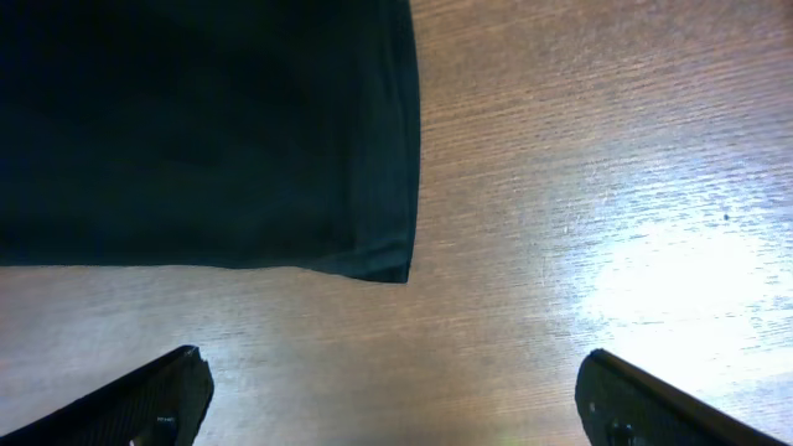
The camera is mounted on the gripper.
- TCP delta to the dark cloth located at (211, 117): Left: 9 cm, up: 4 cm and forward: 13 cm
